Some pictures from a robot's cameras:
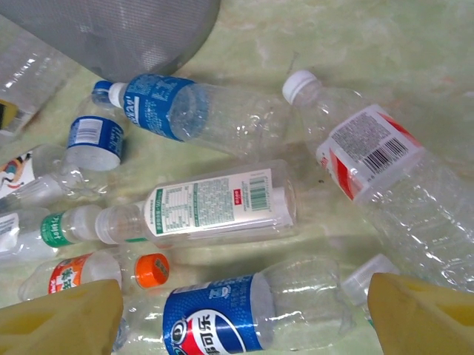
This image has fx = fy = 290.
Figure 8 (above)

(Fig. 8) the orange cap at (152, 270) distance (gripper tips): 192 mm.
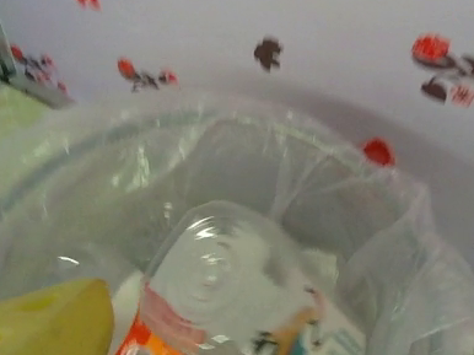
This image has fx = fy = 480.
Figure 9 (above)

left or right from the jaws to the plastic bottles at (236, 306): Left.
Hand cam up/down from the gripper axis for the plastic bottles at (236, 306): Down.
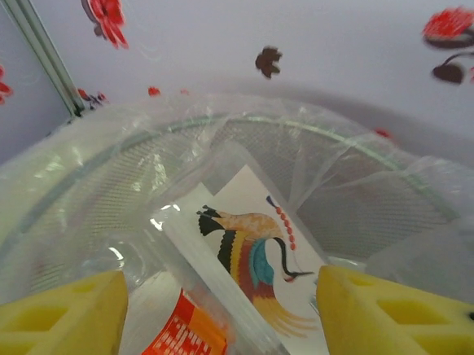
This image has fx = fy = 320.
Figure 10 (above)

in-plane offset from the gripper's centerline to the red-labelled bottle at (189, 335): Left: 15 mm and down: 76 mm.
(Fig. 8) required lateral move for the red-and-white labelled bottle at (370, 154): Right.
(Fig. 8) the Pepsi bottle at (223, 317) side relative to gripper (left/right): Left.
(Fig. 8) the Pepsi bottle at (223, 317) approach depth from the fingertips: 79 mm.
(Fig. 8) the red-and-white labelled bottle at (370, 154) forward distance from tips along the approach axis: 116 mm.
